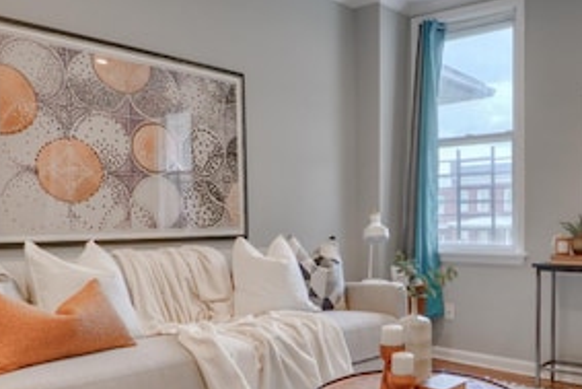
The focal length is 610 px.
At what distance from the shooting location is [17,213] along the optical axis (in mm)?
2891

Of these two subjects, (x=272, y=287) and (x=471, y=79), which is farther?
(x=471, y=79)

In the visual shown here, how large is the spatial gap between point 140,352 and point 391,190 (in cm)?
253

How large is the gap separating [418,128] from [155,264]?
2145mm

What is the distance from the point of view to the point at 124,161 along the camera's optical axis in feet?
10.7

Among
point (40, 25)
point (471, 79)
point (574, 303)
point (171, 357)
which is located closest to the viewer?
point (171, 357)

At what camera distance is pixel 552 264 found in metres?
3.46

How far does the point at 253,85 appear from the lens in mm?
3853

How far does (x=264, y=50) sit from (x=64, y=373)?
7.77ft

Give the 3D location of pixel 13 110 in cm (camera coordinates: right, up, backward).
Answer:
(-117, 36, -289)

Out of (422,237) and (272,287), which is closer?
(272,287)

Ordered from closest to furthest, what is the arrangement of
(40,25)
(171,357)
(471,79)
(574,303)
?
(171,357) < (40,25) < (574,303) < (471,79)

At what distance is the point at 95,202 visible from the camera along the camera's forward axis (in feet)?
10.3

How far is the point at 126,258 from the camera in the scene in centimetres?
308

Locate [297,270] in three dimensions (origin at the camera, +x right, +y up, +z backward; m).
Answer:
(0.05, -0.41, -3.29)

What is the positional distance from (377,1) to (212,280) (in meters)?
2.37

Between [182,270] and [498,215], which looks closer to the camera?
[182,270]

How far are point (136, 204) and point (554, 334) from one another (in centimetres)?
264

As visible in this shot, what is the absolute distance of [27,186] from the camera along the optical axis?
2.92 m

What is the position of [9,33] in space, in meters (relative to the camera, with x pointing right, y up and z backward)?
(-1.17, 0.68, -2.88)

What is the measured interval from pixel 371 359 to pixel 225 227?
1.15 meters

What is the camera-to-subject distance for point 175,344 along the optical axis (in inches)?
100

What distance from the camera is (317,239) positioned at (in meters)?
4.21
